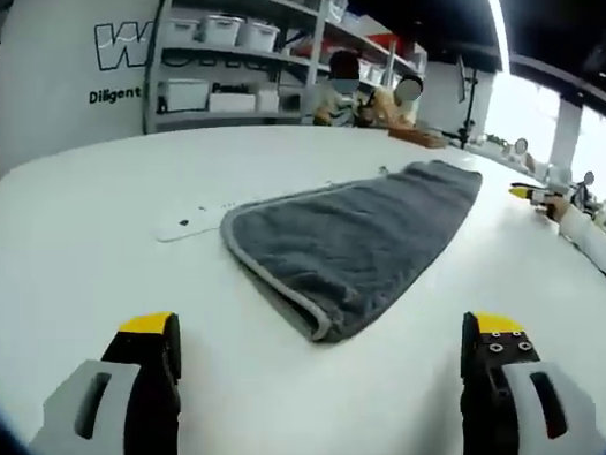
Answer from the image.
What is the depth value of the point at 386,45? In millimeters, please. The depth is 3561 mm.
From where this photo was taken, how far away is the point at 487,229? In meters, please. The depth is 0.286 m.
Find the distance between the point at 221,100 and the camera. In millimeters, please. 1860 mm, roughly.
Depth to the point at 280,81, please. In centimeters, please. Roughly 252.4 cm from the viewpoint.
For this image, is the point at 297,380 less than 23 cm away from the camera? Yep
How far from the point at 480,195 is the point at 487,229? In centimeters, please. roughly 22.3 cm
